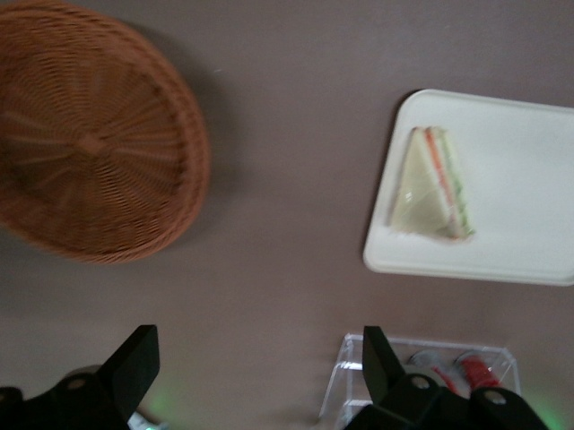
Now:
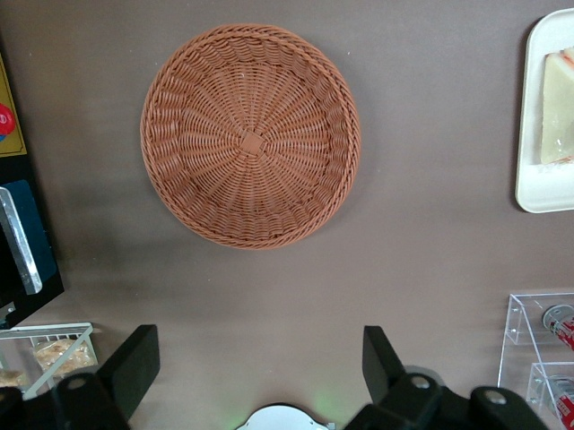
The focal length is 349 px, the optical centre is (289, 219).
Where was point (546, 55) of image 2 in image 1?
[414, 128]
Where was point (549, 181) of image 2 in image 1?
[395, 244]
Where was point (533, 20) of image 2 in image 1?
[408, 90]
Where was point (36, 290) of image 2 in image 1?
out of view
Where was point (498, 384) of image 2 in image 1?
[322, 405]
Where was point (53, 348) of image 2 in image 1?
out of view
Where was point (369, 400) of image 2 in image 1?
[203, 408]
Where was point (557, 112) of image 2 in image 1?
[412, 184]
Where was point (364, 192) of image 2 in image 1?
[217, 219]
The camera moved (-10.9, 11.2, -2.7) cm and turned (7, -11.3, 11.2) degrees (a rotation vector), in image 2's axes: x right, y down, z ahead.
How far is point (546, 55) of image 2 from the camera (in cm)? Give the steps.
Match in image 1: (414, 128)
Lens distortion: small
Corrected for the turn = (414, 128) rotated by (-7, 11.3, -11.2) degrees = (475, 136)
Disparity in y = 136 − 55 = 81 px
Pixels from centre = 136 − 219 = -83 px
Depth = (focal length × move down − pixels from centre × move ahead) / disparity = (349 × 11.2 − (-83) × (-2.7)) / 81 = (3908.8 − 224.1) / 81 = 3684.7 / 81 = 45.5 cm
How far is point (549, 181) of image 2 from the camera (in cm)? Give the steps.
Match in image 1: (395, 244)
Lens distortion: small
Corrected for the turn = (395, 244) rotated by (-7, 11.3, -11.2) degrees = (485, 261)
Disparity in y = 261 − 181 = 80 px
Pixels from centre = 261 − 219 = 42 px
Depth = (focal length × move down − pixels from centre × move ahead) / disparity = (349 × 11.2 − 42 × (-2.7)) / 80 = (3908.8 − (-113.4)) / 80 = 4022.2 / 80 = 50.3 cm
